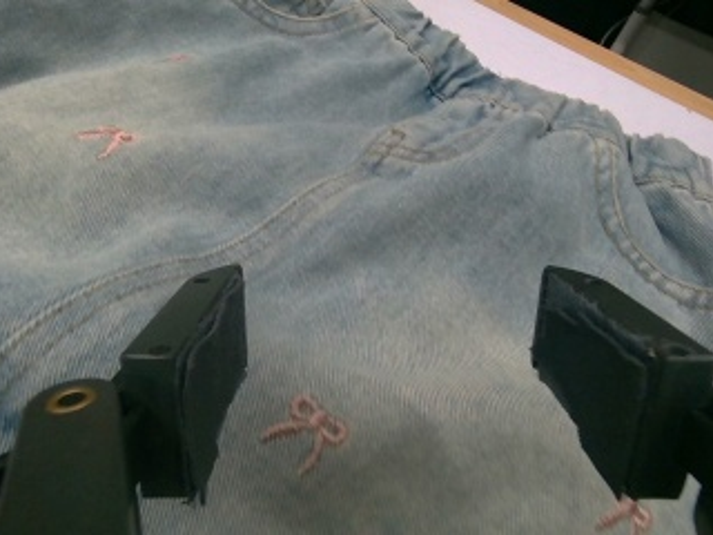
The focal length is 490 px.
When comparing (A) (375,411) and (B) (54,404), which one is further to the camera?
(A) (375,411)

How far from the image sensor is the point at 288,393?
127 mm

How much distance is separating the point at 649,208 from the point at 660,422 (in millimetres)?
169

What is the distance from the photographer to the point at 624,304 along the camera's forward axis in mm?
83

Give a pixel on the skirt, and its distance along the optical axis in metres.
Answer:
[346, 224], 0.166 metres

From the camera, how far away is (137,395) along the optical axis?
6.7cm

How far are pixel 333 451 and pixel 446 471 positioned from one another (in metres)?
0.03

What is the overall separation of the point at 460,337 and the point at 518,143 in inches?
3.88

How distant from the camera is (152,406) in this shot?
0.221 ft

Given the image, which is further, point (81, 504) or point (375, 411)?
point (375, 411)

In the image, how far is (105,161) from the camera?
0.535 ft

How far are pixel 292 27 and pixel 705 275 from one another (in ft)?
0.71

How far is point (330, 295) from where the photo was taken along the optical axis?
15.3cm

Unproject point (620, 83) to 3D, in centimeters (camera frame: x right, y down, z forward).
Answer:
(18.7, -13.1, 34.4)

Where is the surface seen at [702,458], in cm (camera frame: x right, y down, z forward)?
(4.8, 2.6, 6.7)

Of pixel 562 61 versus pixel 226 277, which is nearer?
pixel 226 277

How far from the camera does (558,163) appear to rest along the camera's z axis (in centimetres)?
20.6

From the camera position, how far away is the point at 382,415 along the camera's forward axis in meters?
0.13
